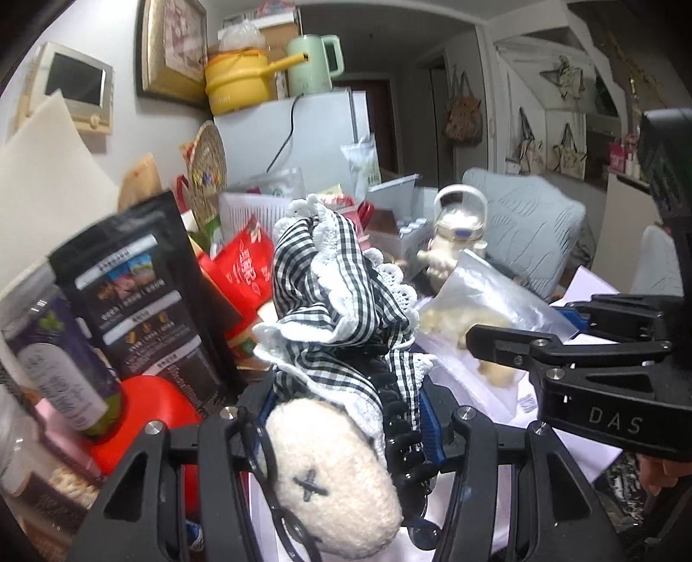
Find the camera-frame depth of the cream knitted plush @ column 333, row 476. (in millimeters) Roughly 55 mm from the viewpoint.
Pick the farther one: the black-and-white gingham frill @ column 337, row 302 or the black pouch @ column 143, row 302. My answer is the black pouch.
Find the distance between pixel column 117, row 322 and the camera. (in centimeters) Depth: 16.3 cm.
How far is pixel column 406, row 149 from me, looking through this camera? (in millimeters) Its depth is about 3165 mm.
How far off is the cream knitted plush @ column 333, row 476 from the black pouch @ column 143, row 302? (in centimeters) About 21.4 cm, straight-line.
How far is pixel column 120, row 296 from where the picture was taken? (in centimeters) Depth: 16.4 cm.
